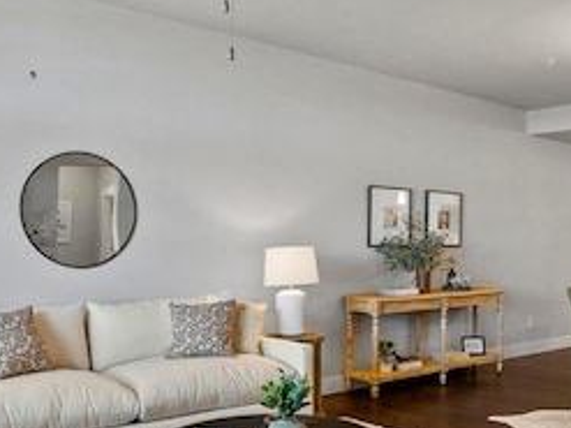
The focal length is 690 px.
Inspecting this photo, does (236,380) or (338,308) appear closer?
(236,380)

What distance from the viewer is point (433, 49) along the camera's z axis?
5.33 metres

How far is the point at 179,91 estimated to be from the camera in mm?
4919

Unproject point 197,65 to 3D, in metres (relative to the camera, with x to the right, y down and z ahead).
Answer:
(-0.60, -1.02, 5.01)

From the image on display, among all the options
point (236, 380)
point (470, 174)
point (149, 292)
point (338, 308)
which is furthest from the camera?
point (470, 174)

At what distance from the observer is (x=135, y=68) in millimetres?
4727

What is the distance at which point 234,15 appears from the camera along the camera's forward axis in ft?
15.5

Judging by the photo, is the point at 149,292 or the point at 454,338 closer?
the point at 149,292

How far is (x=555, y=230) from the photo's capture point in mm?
7854

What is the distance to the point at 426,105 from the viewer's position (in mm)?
6495

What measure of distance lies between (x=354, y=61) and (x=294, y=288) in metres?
1.94

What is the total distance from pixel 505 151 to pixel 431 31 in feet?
9.16

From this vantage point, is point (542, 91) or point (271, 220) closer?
point (271, 220)

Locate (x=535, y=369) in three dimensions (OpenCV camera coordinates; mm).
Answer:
(2452, 1524, 6516)

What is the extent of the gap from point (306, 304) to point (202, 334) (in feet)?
4.78

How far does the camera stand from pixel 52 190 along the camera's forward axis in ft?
14.3

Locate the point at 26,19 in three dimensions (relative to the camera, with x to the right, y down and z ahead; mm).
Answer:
(-1513, -1132, 4319)

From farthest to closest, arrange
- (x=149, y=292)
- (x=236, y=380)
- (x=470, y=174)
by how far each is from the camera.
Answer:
(x=470, y=174)
(x=149, y=292)
(x=236, y=380)

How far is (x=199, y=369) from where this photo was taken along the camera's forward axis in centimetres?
386

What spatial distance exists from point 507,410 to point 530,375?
144 cm

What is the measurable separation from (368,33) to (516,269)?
11.7 ft

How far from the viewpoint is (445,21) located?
4.67 meters

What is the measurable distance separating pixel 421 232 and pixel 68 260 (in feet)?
10.6
